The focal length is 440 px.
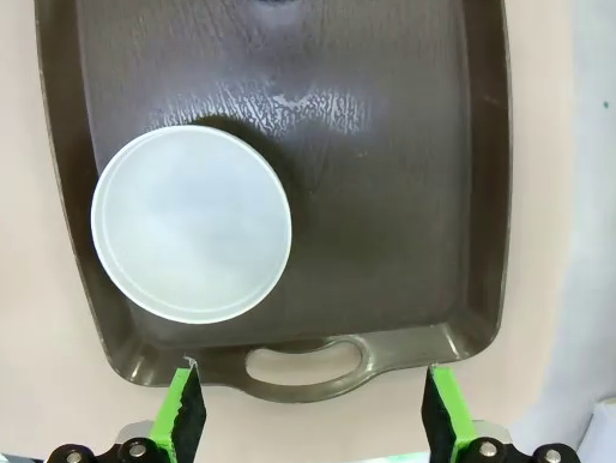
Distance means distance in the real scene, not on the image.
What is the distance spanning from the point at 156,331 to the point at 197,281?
75 mm

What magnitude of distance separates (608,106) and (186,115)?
131.2cm

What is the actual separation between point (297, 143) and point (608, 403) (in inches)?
77.24

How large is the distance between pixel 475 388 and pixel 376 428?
0.093 meters

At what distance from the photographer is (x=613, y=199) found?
1.168 m

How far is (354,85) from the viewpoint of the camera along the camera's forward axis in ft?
0.848

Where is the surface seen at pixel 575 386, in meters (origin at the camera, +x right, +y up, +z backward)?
(1.068, -0.599, -1.423)

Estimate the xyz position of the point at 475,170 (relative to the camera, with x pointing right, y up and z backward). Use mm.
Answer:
(112, 42, -276)

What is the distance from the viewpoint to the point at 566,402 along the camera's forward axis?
4.755ft

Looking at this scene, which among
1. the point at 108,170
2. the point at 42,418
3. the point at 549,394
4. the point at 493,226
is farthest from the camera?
the point at 549,394

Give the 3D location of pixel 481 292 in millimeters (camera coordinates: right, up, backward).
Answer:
(126, -43, -297)

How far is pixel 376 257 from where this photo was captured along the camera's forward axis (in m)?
0.295

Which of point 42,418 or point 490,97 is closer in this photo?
point 490,97

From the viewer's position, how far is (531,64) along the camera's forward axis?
257mm

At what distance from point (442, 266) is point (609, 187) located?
1228 millimetres

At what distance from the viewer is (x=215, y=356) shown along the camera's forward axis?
0.311m

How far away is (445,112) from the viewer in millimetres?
265

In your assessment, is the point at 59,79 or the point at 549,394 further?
the point at 549,394

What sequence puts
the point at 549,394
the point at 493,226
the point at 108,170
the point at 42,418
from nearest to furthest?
the point at 108,170 → the point at 493,226 → the point at 42,418 → the point at 549,394

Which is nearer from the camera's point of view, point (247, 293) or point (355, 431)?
point (247, 293)

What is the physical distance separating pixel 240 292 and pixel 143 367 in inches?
4.52

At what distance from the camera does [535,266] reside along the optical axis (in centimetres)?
30.4

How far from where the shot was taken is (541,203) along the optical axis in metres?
0.289
